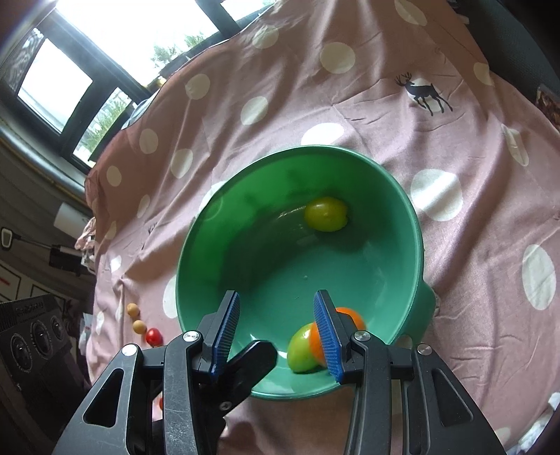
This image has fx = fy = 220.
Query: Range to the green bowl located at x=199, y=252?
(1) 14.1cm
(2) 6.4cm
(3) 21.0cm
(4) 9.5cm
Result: (3) 21.0cm
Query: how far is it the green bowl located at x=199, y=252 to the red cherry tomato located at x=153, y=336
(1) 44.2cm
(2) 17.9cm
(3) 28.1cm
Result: (2) 17.9cm
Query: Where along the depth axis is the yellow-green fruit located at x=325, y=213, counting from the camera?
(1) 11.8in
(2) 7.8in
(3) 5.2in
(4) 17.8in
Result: (2) 7.8in
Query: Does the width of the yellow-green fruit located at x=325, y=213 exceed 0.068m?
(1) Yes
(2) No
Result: (2) No
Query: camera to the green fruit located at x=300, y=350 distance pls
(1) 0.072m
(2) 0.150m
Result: (2) 0.150m
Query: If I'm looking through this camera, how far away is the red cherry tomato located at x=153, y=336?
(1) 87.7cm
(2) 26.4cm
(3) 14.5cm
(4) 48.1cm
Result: (2) 26.4cm
